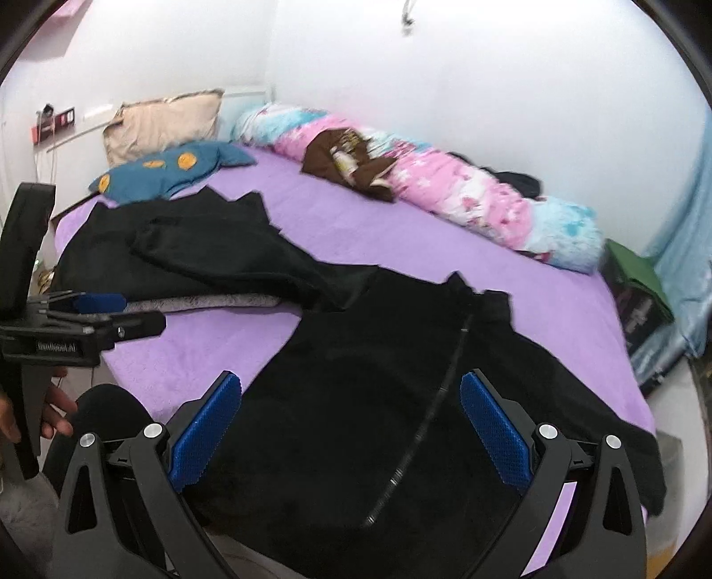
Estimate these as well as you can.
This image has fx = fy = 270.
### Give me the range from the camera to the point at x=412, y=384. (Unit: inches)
approximately 16 in

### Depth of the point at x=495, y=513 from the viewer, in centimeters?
approximately 26 cm

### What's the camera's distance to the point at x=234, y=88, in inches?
approximately 45 in

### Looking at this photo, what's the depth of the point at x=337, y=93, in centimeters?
approximately 123 cm

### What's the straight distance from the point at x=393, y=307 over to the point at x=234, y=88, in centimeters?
approximately 160 cm

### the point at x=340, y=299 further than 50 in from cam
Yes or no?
no

